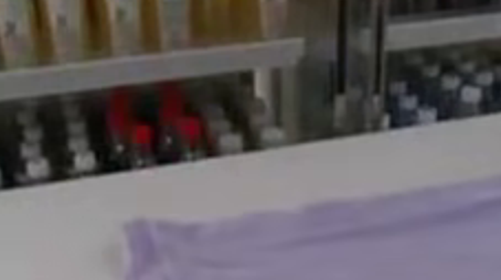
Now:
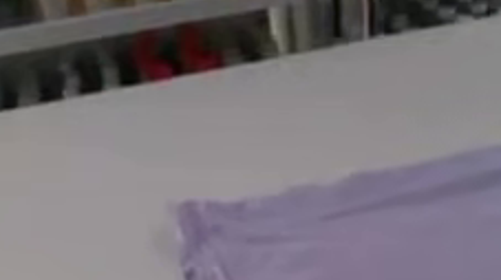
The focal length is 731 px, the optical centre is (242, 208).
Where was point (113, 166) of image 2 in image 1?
out of view
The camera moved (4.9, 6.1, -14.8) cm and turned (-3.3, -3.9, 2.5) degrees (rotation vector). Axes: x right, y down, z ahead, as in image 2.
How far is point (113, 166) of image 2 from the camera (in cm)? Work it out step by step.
Same point in image 1: out of view, so can't triangulate
Depth by eye ≈ 55.3 cm
